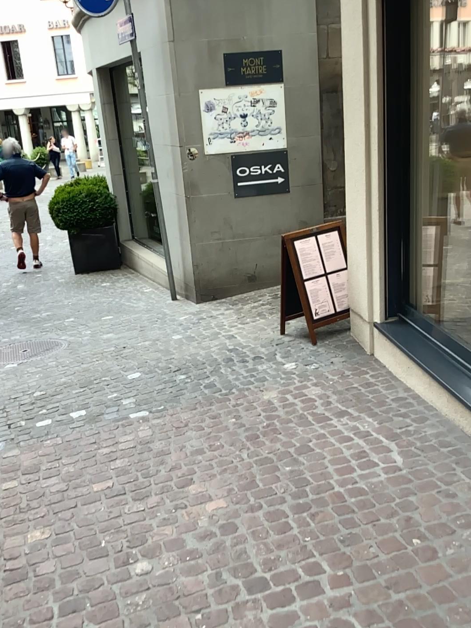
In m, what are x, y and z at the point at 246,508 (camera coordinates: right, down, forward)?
(0.05, 0.85, 3.05)

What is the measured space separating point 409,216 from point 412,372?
1.04 m

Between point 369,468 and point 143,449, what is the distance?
128 centimetres

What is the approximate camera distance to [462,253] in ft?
14.8

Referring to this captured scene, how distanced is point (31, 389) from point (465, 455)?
3101mm

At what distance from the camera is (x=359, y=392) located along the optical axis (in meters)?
4.25

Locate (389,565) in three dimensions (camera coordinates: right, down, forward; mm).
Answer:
(557, 910, 2495)

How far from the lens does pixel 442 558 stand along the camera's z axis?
2.48 meters

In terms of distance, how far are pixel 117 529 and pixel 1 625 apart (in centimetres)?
66

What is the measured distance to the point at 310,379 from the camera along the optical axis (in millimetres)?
4617

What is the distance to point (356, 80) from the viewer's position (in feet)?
14.4

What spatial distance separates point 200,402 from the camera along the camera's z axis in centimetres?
443

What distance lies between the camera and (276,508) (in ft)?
9.87

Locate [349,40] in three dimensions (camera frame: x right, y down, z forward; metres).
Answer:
(0.70, -1.67, 4.36)

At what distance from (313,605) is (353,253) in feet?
9.35

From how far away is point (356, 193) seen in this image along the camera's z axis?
4590 mm

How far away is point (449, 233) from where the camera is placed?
14.7ft
